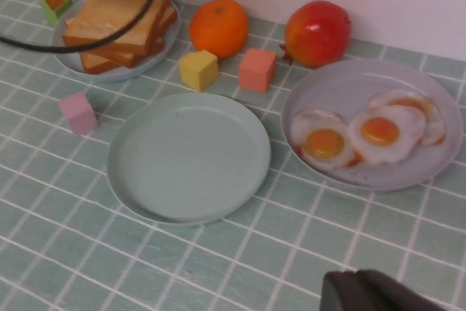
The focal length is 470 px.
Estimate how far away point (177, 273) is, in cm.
47.3
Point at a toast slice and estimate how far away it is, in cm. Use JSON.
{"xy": [103, 16], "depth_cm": 64.3}
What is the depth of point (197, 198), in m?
0.514
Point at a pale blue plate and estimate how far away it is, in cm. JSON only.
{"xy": [190, 153], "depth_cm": 54.9}
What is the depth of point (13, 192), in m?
0.563
